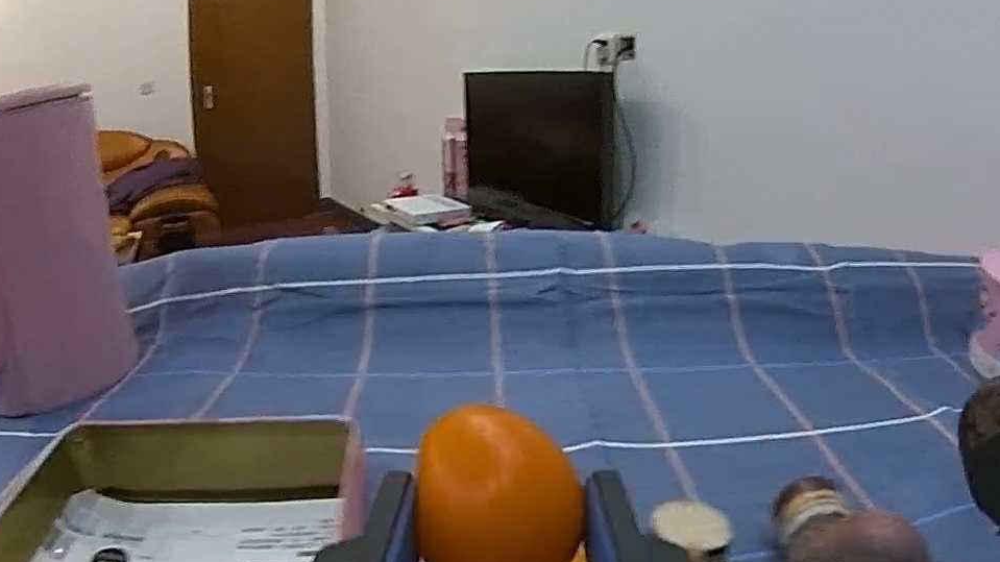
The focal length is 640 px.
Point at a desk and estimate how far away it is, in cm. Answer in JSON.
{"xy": [625, 347], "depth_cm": 43.7}
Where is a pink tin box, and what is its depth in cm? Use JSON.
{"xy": [208, 441], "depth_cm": 26.5}
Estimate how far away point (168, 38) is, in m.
3.452
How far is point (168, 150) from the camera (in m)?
3.376
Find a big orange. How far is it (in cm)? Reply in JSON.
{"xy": [500, 501], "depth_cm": 10.7}
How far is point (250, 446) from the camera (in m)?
0.268
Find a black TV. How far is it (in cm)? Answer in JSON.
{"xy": [541, 149], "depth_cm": 186.8}
